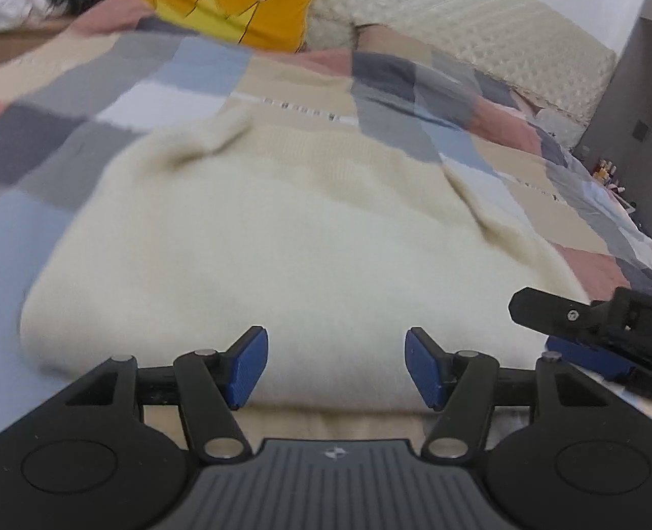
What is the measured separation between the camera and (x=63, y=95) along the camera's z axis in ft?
1.53

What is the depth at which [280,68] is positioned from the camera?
795 mm

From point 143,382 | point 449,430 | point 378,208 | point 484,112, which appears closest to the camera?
point 449,430

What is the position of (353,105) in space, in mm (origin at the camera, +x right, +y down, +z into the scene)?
(58, -342, 765)

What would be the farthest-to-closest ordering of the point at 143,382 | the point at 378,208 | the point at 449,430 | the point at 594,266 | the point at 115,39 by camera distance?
the point at 115,39 > the point at 594,266 > the point at 378,208 > the point at 143,382 > the point at 449,430

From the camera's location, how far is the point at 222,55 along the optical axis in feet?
2.46

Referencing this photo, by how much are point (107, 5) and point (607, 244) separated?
1395 millimetres

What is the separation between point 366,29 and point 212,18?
19.09 inches

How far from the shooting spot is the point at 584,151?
1324 mm

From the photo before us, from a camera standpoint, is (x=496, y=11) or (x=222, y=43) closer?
(x=222, y=43)

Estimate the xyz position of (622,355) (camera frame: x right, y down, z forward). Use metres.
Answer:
(0.139, 0.045, 0.135)

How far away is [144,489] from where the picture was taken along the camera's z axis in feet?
0.16

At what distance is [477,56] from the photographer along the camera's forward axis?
3.618 ft

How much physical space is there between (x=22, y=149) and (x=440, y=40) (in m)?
1.23

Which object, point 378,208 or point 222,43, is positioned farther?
point 222,43

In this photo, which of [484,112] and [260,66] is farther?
[484,112]

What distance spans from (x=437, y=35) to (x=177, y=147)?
1.11m

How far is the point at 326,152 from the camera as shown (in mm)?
432

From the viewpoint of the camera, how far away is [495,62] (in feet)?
3.64

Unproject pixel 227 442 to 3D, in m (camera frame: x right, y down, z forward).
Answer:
(-0.018, 0.033, 0.064)

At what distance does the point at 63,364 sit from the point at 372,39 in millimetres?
1156

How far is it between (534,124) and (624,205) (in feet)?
2.44

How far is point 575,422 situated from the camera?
0.06 m
